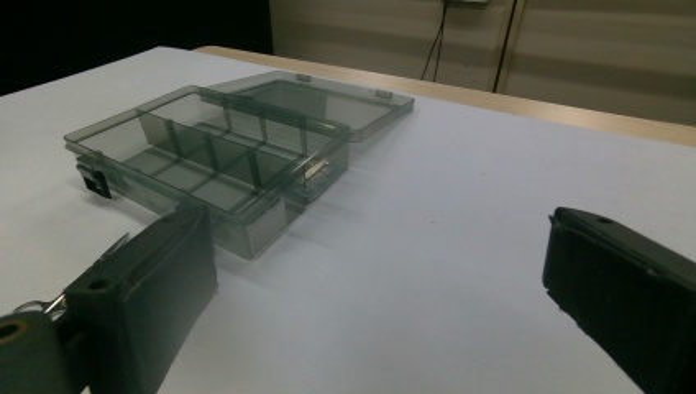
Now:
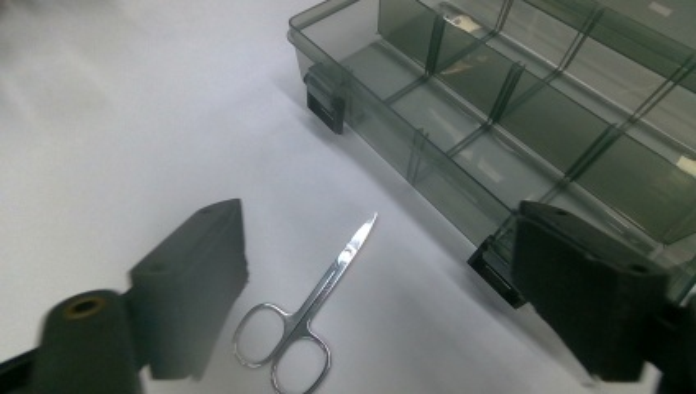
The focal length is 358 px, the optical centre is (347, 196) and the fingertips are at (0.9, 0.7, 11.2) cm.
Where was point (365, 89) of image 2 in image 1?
[120, 164]
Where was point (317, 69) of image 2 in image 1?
[83, 158]
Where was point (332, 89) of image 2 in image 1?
[91, 166]
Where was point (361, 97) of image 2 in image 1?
[119, 171]
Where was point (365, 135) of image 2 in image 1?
[132, 197]
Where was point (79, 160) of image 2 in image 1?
out of view
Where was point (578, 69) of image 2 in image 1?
[271, 138]
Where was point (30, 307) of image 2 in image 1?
out of view
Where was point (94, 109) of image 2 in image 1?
out of view
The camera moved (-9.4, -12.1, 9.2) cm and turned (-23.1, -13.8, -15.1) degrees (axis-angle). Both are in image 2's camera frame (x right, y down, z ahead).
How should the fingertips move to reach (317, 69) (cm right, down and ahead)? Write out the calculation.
Same point in image 1: (83, 158)
Lens distortion: small
With the camera's turn undone = (83, 158) rotated by (23.1, 13.8, 15.1) degrees = (205, -48)
Parallax in y = -48 - 69 = -117 px
Pixels from centre = -48 - 196 = -244 px
Depth = (focal length * move down - pixels from centre * move ahead) / parallax = (358 * (-12.1) - (-244) * 9.2) / (-117) = (-4331.8 - (-2244.8)) / (-117) = -2087 / (-117) = 17.8 cm
Right of the camera = (x - centre x) * depth / focal length = (317 - 347) * 17.8 / 358 = -1.5 cm
Down from the camera = (y - centre y) * depth / focal length = (69 - 196) * 17.8 / 358 = -6.3 cm
From the fingertips = (right, down, depth) - fingertips = (-1.5, -6.3, 17.8) - (0.9, 0.7, 11.2) = (-2.4, -7.0, 6.6) cm
Between the fingers? no
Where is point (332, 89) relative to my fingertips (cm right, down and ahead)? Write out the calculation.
Same point in image 1: (91, 166)
Lens distortion: small
With the camera's turn undone = (91, 166) rotated by (23.1, 13.8, 15.1) degrees = (212, -37)
Parallax in y = -37 - 89 = -126 px
Pixels from centre = -37 - 196 = -233 px
Depth = (focal length * move down - pixels from centre * move ahead) / parallax = (358 * (-12.1) - (-233) * 9.2) / (-126) = (-4331.8 - (-2143.6)) / (-126) = -2188.2 / (-126) = 17.4 cm
Right of the camera = (x - centre x) * depth / focal length = (332 - 347) * 17.4 / 358 = -0.7 cm
Down from the camera = (y - centre y) * depth / focal length = (89 - 196) * 17.4 / 358 = -5.2 cm
From the fingertips = (right, down, depth) - fingertips = (-0.7, -5.2, 17.4) - (0.9, 0.7, 11.2) = (-1.6, -5.9, 6.2) cm
Between the fingers? no
